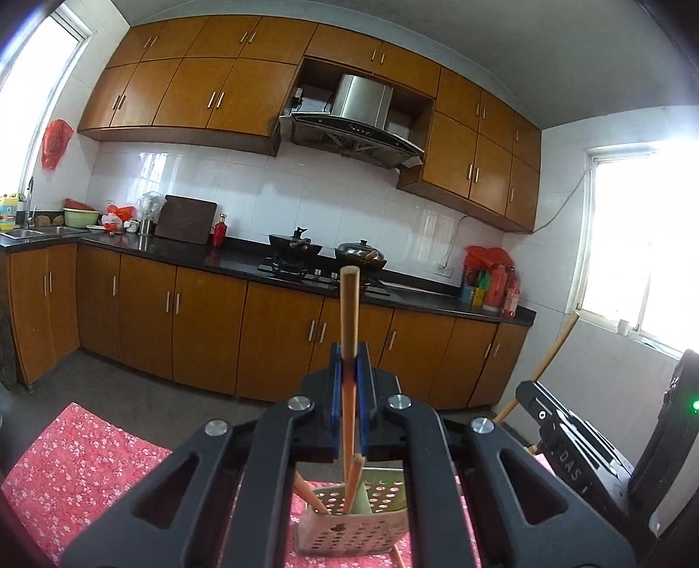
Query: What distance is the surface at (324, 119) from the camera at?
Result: 1.22 meters.
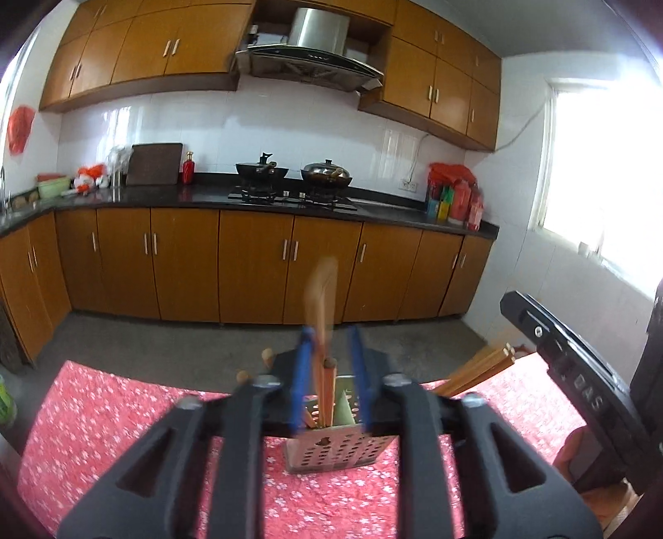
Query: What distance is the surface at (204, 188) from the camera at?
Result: 1.36 meters.
